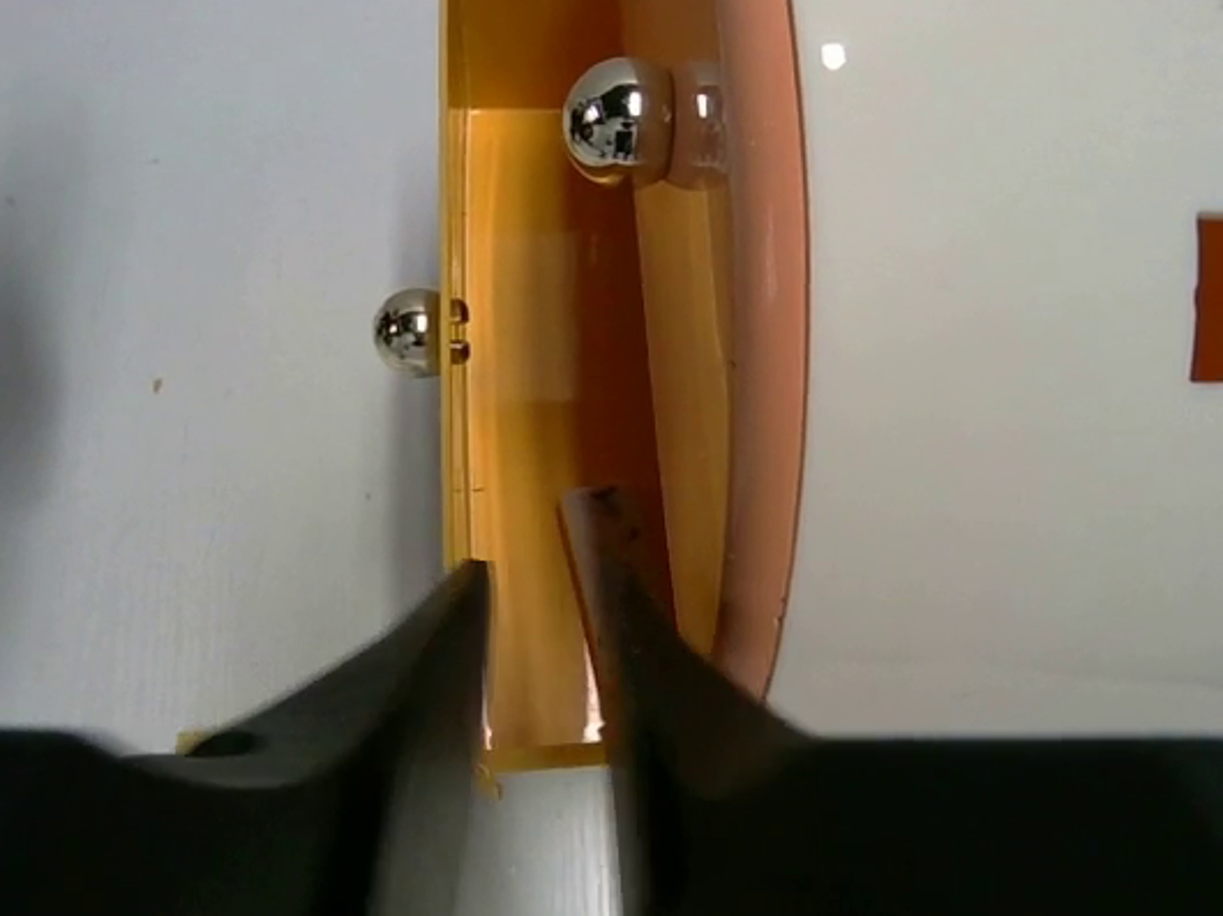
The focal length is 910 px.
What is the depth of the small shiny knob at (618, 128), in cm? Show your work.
Actual span ≈ 2.1 cm
Edge pixels: (618, 58), (618, 183)
Span in pixels = 183 - 58 = 125 px
Distance = focal length · actual span / span in pixels = 910 · 2.1 / 125 = 15.3 cm
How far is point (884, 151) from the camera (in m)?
0.114
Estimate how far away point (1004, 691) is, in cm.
14.1
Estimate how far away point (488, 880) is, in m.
0.310
